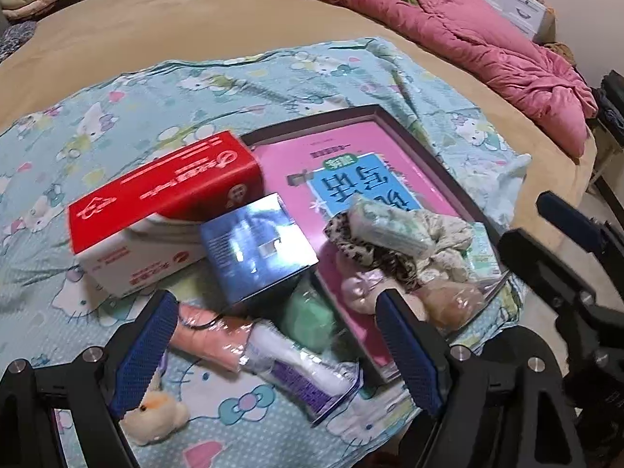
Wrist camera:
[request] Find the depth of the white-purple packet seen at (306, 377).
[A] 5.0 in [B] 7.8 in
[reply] B
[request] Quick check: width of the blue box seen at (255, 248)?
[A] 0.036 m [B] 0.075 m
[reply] B
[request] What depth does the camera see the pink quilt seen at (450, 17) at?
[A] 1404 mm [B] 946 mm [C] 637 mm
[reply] C
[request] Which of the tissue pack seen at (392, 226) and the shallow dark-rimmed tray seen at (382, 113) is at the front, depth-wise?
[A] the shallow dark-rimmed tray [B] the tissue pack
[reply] B
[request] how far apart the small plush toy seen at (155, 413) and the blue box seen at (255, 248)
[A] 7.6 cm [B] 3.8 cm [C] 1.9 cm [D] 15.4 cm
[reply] D
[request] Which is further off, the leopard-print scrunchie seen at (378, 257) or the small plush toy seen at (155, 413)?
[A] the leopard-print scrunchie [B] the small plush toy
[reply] A
